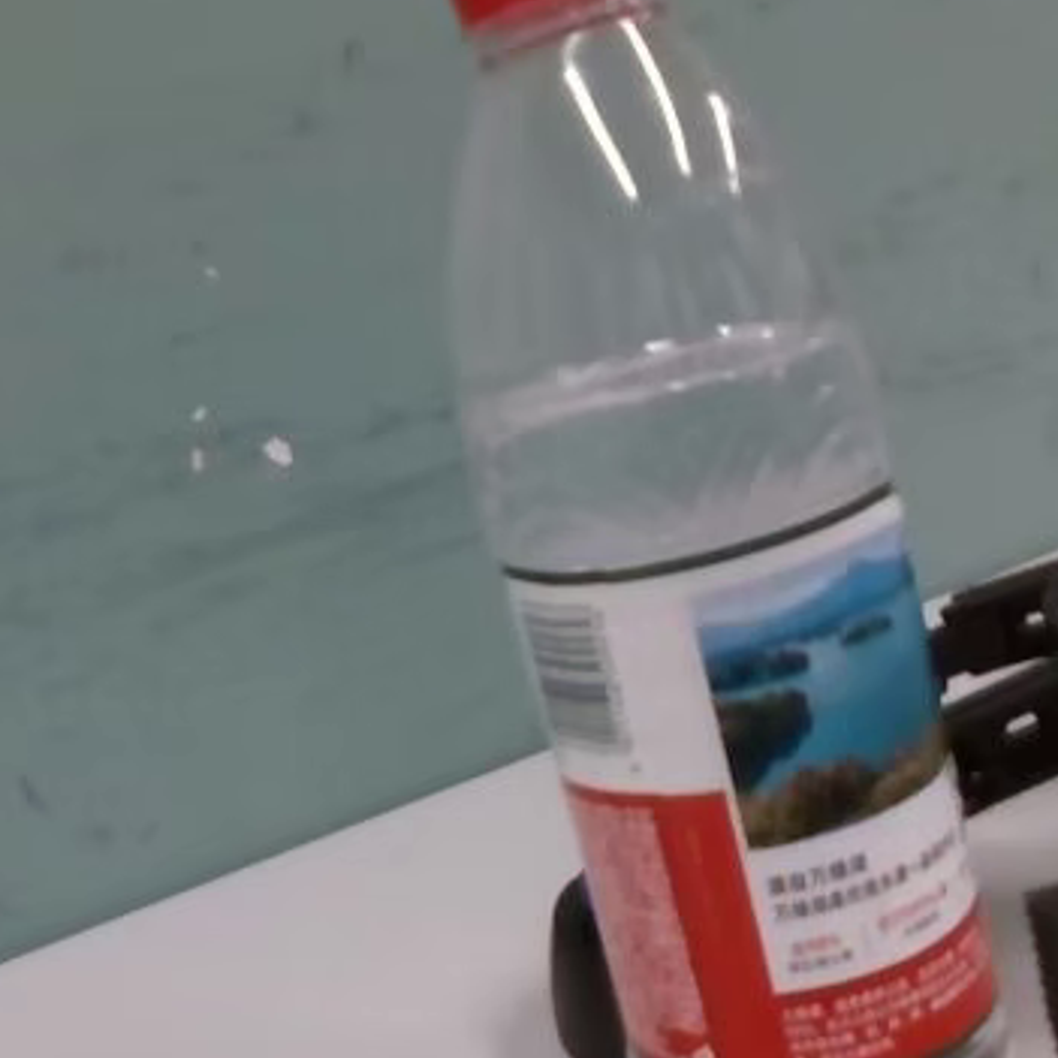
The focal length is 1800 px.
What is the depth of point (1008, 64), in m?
0.639
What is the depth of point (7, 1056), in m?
0.486
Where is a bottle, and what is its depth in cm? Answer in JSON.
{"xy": [673, 432], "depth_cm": 26.4}
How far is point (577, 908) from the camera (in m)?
0.394
